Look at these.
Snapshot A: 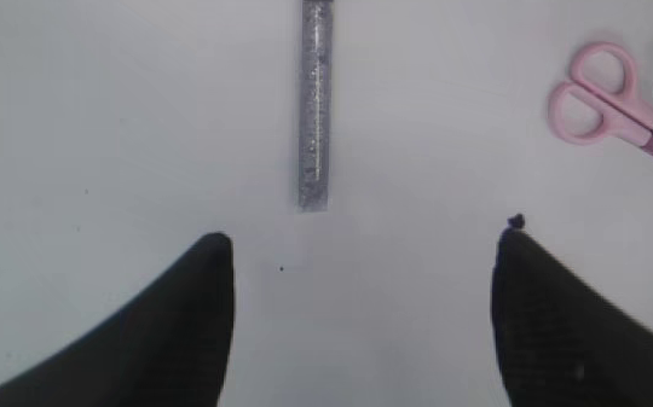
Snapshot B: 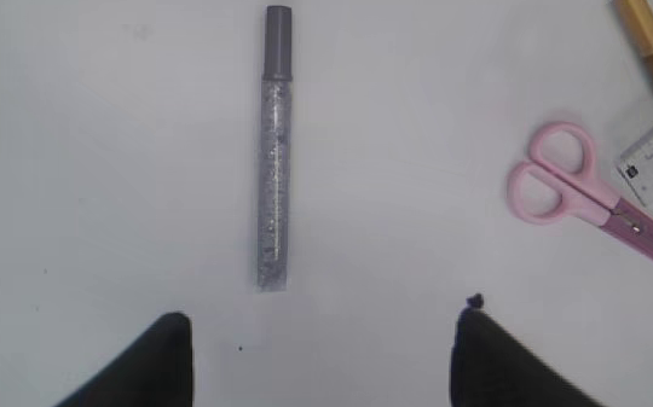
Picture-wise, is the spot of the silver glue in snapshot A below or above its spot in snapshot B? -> above
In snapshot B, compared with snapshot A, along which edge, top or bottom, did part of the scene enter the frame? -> top
